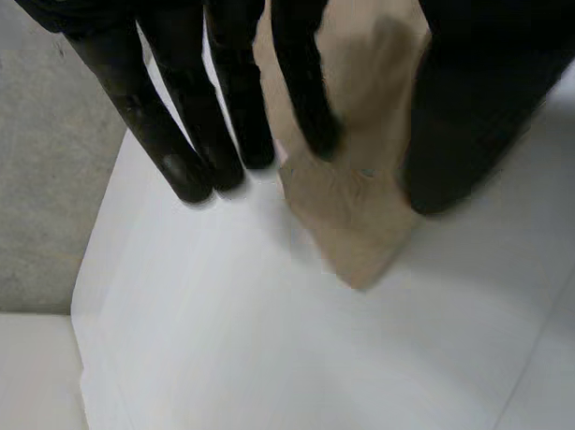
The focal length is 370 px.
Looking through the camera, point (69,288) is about 56 cm away.
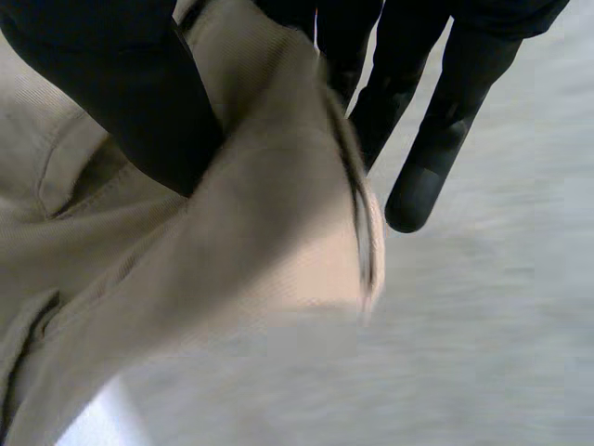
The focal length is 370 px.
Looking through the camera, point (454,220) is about 56 cm away.
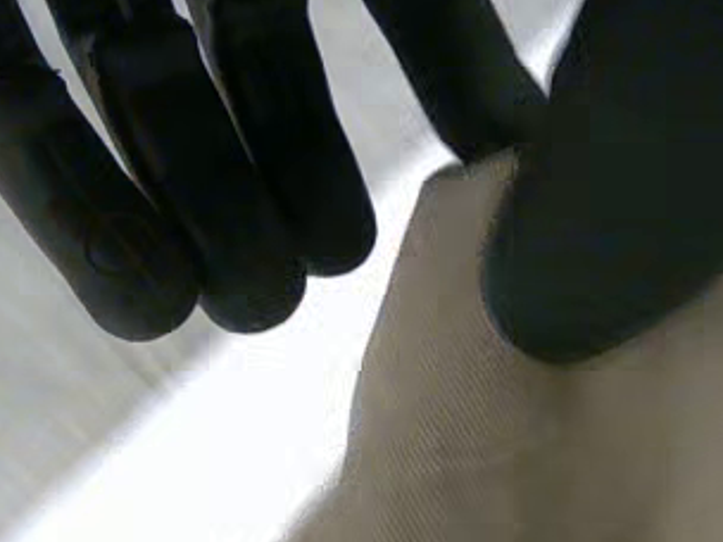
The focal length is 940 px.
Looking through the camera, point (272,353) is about 61 cm away.
